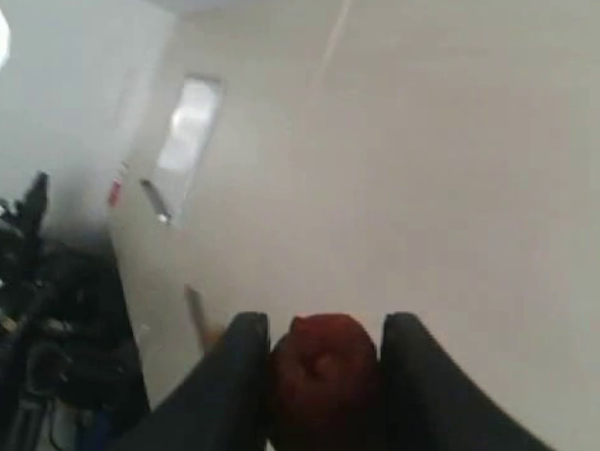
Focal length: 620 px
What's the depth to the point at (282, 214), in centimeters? The camera is 78.4 centimeters from the point at (282, 214).
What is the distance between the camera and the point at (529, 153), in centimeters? 42.5 centimeters from the camera.
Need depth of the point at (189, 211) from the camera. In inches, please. Maybe 46.6 inches.
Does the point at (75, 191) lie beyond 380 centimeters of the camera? No
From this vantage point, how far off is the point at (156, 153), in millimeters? It's about 1644 millimeters away.
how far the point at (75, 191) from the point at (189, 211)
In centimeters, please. Approximately 99.6 centimeters.
